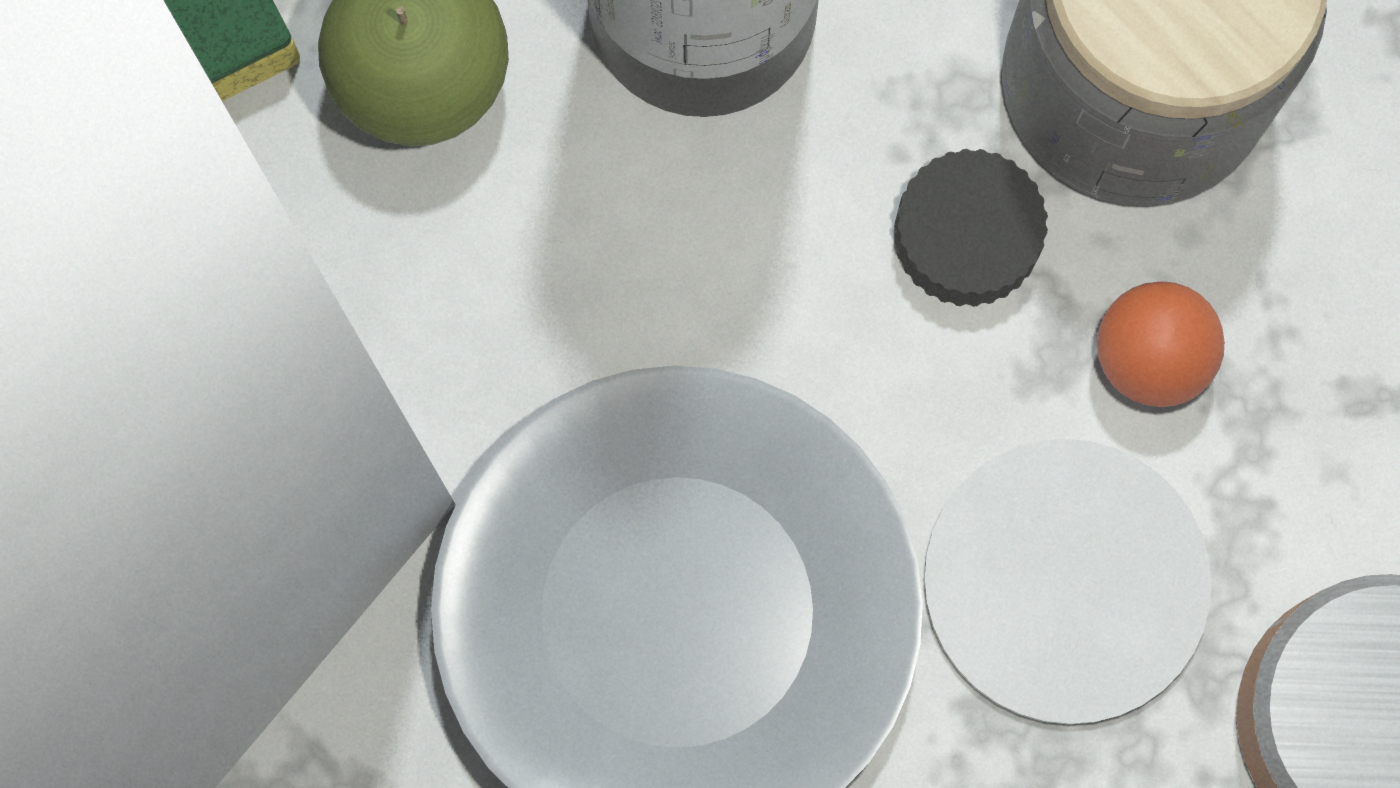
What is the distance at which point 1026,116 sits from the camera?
840 millimetres

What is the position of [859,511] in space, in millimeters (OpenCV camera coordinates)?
(50, 37, 826)

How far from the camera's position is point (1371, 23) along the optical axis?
2.866ft

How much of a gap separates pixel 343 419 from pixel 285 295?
0.112 metres

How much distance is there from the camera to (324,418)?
24.78 inches

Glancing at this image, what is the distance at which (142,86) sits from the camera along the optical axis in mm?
402

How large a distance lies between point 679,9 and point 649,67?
64 mm

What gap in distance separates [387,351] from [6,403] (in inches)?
16.06

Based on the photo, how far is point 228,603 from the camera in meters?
0.674

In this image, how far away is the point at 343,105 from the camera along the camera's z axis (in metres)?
0.832

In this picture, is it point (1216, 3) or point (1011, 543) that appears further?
point (1011, 543)

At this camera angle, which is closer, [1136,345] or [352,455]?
[352,455]

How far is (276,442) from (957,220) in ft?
0.996

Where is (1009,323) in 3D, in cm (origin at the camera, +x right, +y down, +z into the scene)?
(10.1, -2.3, 85.3)

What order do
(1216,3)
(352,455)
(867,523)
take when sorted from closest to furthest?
(352,455) < (1216,3) < (867,523)

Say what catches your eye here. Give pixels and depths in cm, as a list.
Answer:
- plate (676,592): 83.1 cm
- coaster (1067,581): 83.2 cm

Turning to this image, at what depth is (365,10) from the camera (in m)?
0.818

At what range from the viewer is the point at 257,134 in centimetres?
86.6
